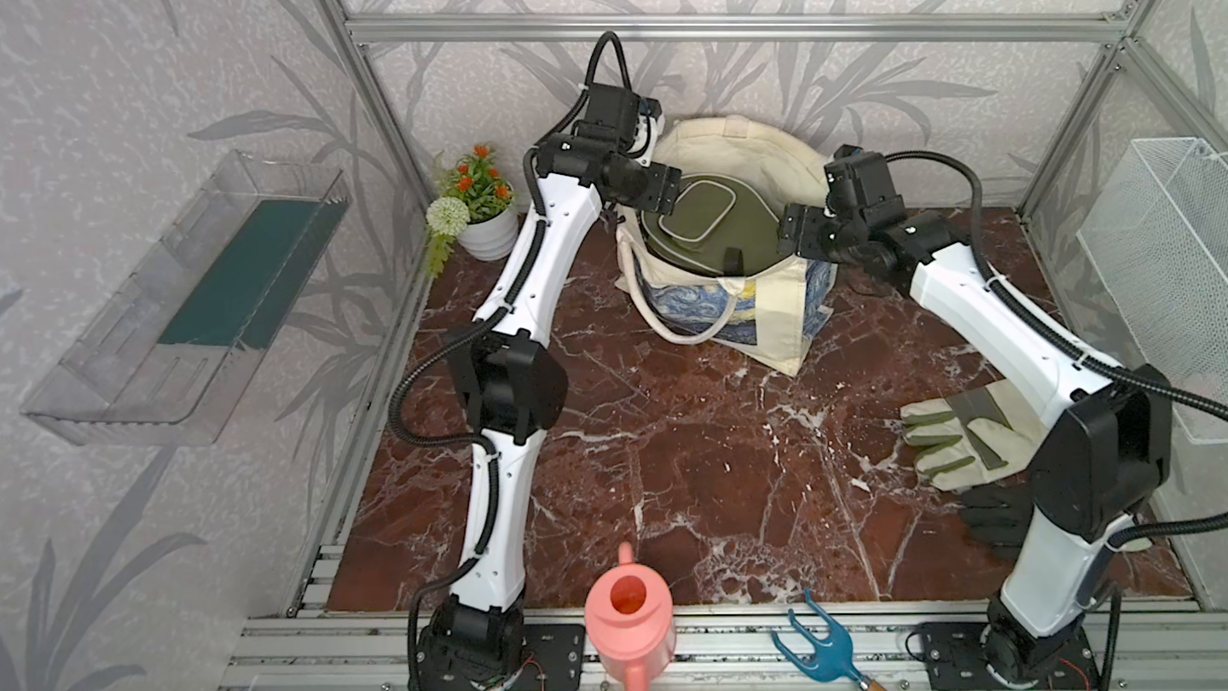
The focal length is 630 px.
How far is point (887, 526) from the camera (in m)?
0.853
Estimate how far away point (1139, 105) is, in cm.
97.3
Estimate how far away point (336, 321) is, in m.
0.974
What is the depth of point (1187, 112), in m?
0.841
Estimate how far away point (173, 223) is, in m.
0.675
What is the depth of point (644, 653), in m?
0.657
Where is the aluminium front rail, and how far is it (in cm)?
(1208, 648), 76.9 cm
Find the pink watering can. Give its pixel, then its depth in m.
(631, 631), 0.669 m
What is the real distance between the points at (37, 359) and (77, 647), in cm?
27.0
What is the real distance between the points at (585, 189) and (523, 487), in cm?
31.5
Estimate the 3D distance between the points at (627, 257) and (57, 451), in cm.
59.6
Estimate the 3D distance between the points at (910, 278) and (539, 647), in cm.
61.4
